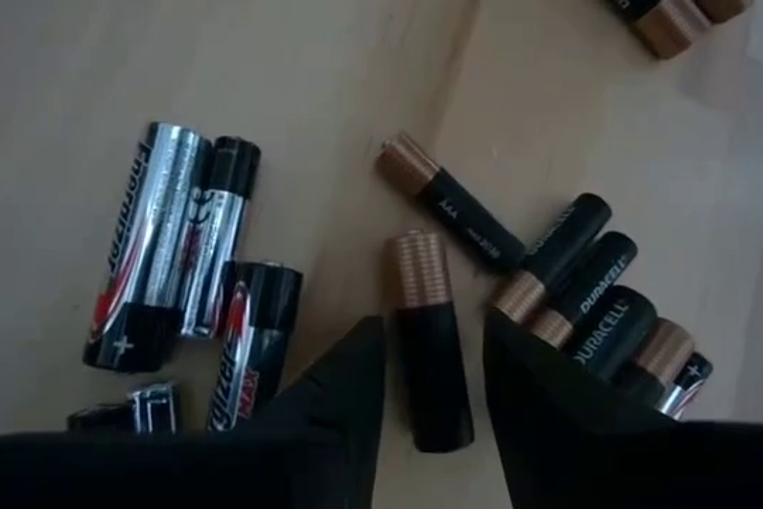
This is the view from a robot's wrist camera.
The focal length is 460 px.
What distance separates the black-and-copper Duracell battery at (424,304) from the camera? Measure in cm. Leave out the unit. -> 10
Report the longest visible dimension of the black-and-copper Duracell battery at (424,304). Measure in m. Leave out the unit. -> 0.05
